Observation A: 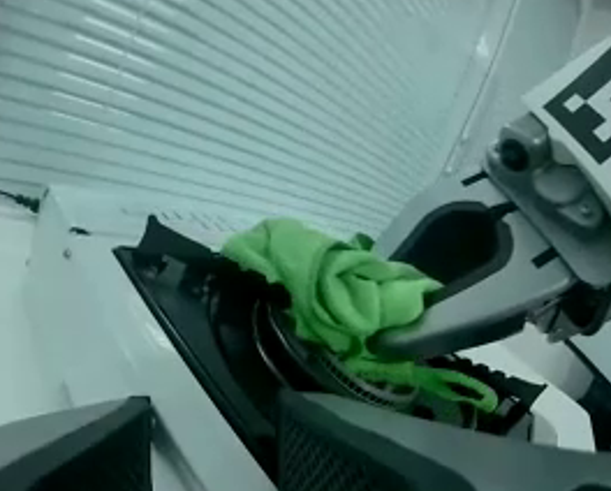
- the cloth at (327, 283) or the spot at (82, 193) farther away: spot at (82, 193)
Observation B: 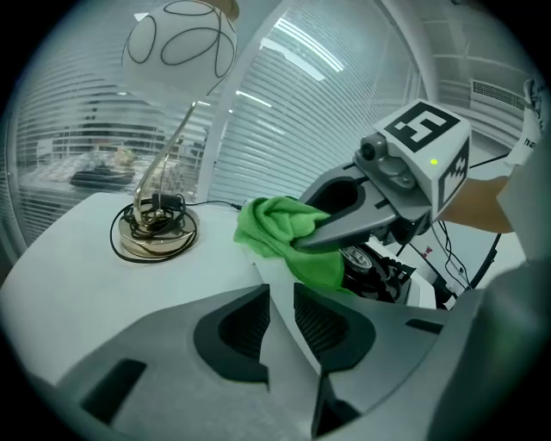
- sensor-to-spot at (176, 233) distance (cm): 19.5
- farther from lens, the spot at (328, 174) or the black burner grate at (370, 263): black burner grate at (370, 263)
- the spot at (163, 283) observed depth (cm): 12.5
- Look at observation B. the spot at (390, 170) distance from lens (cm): 8.7
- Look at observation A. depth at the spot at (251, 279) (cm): 17.6
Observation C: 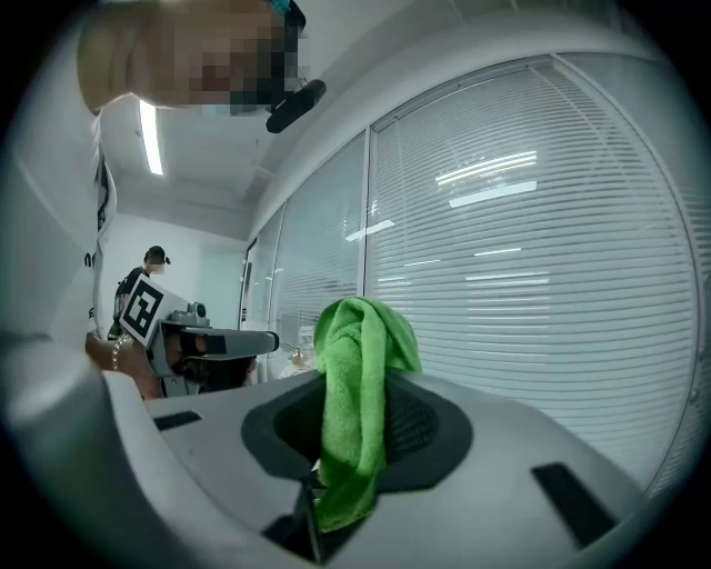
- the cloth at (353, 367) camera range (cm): 9.0
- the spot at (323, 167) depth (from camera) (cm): 107.1
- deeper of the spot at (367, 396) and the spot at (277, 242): spot at (277, 242)
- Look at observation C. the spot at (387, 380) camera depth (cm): 8.5
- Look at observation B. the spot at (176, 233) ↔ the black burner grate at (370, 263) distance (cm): 33.4
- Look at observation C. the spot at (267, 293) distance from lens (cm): 157.5
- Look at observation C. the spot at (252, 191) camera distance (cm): 272.0
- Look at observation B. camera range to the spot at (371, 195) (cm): 10.4
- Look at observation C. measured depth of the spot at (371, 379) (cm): 8.5
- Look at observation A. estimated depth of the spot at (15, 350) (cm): 15.6
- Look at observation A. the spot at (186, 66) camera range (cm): 38.4
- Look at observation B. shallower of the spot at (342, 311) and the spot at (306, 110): spot at (342, 311)
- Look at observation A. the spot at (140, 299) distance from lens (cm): 14.1
